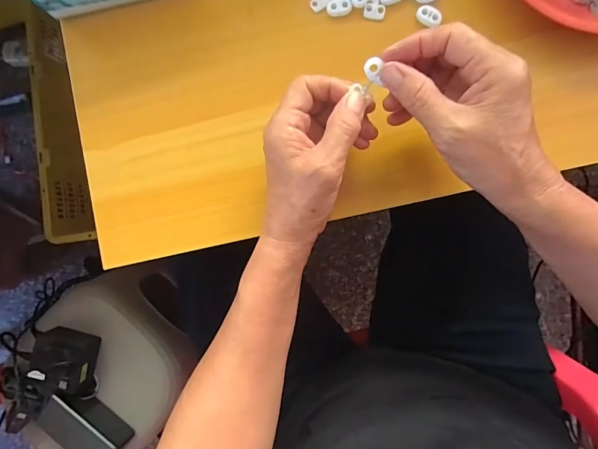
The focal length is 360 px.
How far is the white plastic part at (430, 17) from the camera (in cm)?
32.2
